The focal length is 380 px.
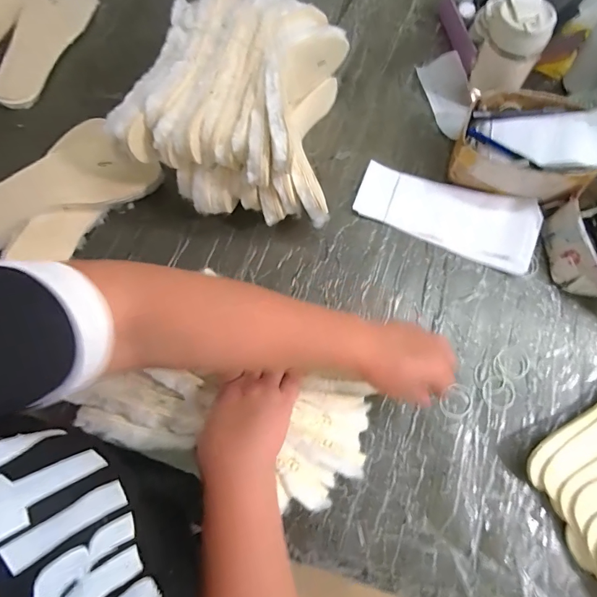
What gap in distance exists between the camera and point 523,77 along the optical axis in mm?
521

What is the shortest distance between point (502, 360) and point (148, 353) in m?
0.43

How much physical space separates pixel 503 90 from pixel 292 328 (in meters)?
0.51

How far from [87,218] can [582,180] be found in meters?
0.68

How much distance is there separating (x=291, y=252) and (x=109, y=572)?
40.6 centimetres

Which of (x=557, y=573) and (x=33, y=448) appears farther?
(x=557, y=573)

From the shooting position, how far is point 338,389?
42.2 centimetres

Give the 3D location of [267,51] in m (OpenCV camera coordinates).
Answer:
(-0.035, -0.305, 0.461)

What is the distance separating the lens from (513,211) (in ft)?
1.73

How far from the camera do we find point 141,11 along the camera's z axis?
0.72 meters

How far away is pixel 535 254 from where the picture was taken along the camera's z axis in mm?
523

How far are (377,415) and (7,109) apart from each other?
0.73 metres

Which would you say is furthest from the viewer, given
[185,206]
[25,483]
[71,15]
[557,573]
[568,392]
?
[71,15]

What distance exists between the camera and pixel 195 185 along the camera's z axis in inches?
19.96

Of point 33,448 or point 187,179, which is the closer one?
point 33,448

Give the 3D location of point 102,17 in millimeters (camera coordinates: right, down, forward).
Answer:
(-350, -516, 716)

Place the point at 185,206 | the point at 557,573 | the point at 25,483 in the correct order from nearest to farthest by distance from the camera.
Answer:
the point at 25,483 → the point at 557,573 → the point at 185,206

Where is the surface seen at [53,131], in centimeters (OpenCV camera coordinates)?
(-38.0, -26.8, 64.3)

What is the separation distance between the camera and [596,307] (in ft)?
1.65

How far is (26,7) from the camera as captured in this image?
0.69m

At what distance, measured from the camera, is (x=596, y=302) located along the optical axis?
503 millimetres

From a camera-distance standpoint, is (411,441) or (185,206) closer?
(411,441)
